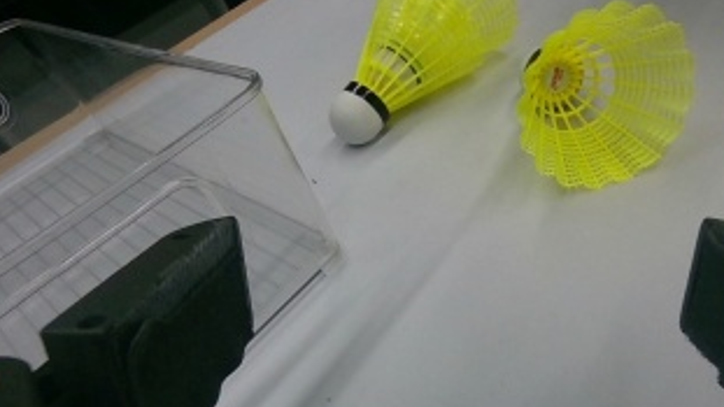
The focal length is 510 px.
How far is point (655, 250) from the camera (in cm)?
17.5
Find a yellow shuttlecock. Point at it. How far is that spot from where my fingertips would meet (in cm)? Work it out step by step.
Where the fingertips would meet: at (455, 241), depth ≈ 10.8 cm
Yellow shuttlecock: at (606, 101), depth ≈ 21.2 cm
Forward = object depth - fingertip depth = 21.2 - 10.8 = 10.4 cm
Right of the fingertips ≈ 6.8 cm
Down from the fingertips ≈ -6.4 cm
Total distance = √(forward² + right² + down²) = √(10.4² + 6.8² + (-6.4)²) = 14.0 cm
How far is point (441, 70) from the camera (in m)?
0.26
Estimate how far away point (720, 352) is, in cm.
8.3
